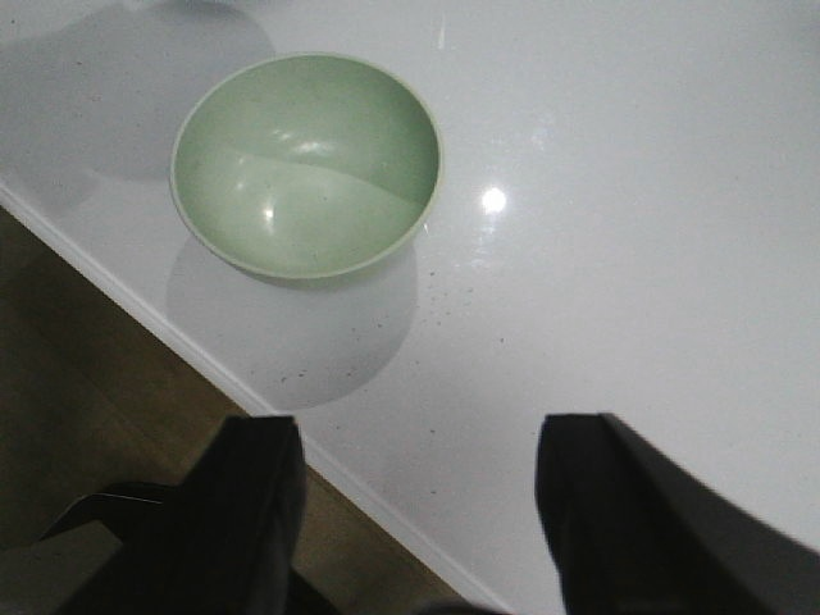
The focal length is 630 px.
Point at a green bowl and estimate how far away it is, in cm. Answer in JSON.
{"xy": [305, 160], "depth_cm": 36.5}
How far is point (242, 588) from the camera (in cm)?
7.3
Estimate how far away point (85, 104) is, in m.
0.400
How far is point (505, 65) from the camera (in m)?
0.424
